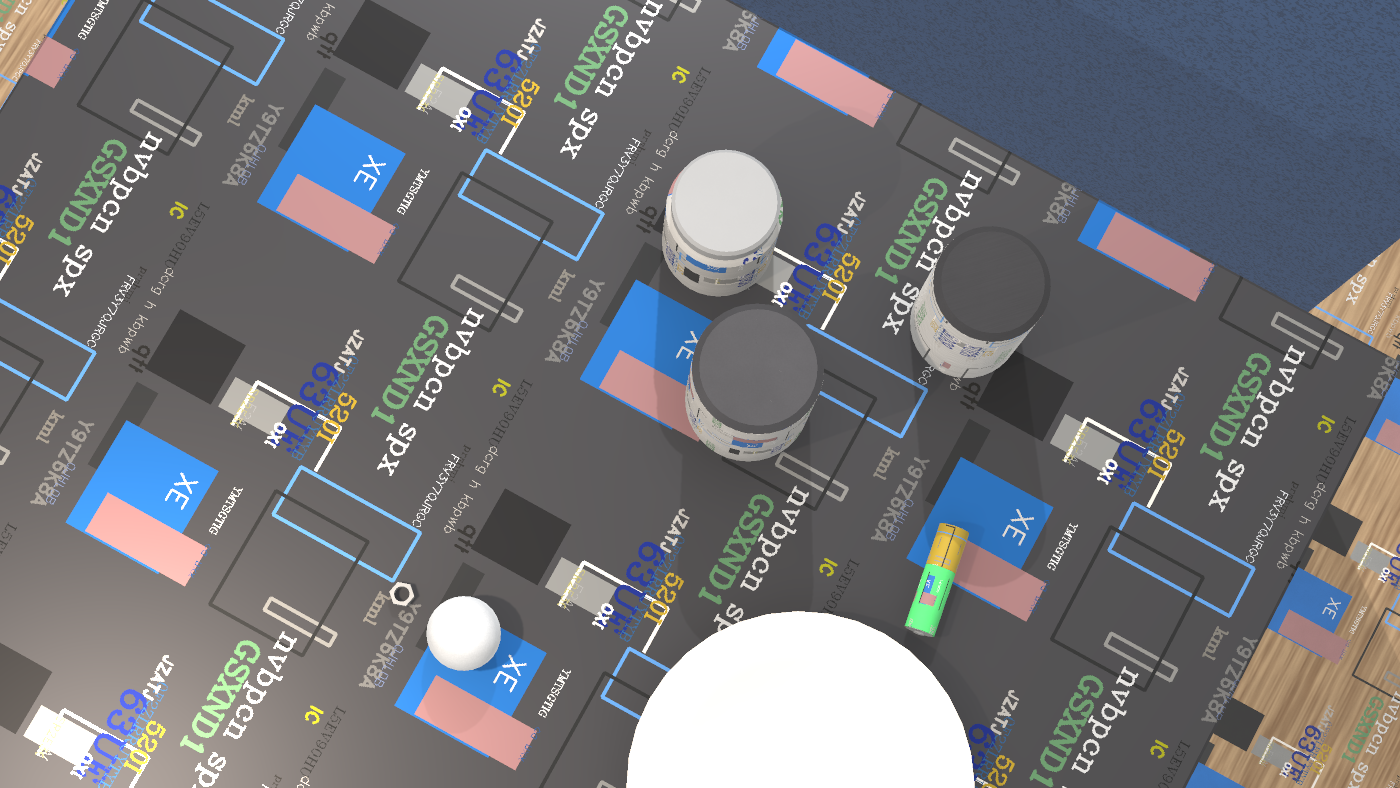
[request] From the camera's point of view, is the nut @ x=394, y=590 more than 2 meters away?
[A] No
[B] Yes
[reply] [A]
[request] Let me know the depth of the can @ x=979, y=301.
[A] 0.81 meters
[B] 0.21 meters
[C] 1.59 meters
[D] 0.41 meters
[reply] [C]
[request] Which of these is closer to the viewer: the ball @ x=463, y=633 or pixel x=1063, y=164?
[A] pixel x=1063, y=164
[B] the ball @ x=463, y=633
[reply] [B]
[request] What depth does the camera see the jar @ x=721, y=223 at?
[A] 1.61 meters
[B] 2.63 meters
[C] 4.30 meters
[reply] [A]
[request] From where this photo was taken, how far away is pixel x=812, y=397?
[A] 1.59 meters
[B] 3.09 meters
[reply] [A]
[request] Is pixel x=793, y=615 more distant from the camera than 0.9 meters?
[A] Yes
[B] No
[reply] [A]
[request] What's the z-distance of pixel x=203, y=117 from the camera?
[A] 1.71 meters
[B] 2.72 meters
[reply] [A]
